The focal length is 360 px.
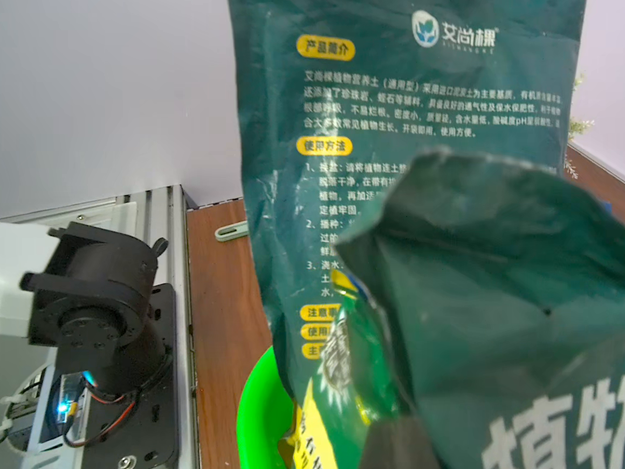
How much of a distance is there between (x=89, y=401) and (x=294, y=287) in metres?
0.276

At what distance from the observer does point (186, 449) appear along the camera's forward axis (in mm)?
346

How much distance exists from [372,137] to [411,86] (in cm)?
3.4

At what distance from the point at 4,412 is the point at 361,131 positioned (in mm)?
417

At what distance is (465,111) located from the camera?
206mm

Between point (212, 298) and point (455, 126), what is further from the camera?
point (212, 298)

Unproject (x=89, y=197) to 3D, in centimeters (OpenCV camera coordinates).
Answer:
(-32.7, -5.2, 61.0)

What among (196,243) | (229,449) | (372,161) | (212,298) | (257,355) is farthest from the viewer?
(196,243)

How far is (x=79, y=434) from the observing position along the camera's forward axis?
36.2cm

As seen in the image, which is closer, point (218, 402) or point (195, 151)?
point (218, 402)

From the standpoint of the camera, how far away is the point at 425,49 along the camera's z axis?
0.627 feet

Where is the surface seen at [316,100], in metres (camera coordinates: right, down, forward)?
(0.004, -0.065, 0.192)

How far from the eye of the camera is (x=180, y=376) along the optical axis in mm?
391

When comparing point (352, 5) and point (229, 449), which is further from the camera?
point (229, 449)

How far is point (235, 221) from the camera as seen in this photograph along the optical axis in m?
0.580

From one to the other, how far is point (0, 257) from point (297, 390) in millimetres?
220

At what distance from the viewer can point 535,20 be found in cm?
20.4

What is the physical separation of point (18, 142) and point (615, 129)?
900mm

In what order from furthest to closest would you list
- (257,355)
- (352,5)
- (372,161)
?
(257,355)
(372,161)
(352,5)

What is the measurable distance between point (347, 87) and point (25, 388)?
41.4cm

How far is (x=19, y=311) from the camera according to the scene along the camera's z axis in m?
0.281

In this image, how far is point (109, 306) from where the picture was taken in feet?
0.978

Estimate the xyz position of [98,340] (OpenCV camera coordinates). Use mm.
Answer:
(-157, 75, 303)
